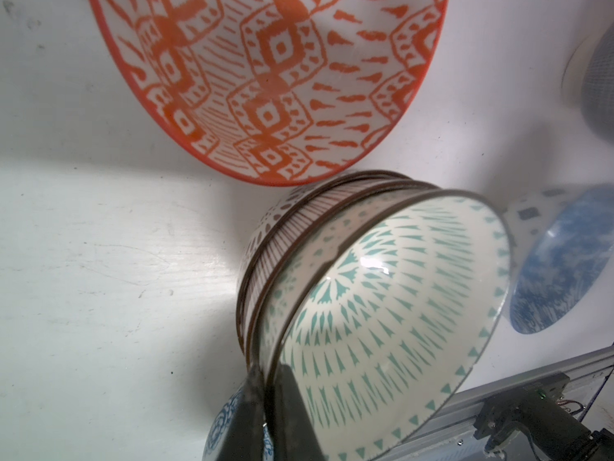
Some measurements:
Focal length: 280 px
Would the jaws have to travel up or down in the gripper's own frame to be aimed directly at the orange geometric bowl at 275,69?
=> up
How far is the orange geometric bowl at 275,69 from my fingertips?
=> roughly 4.9 inches
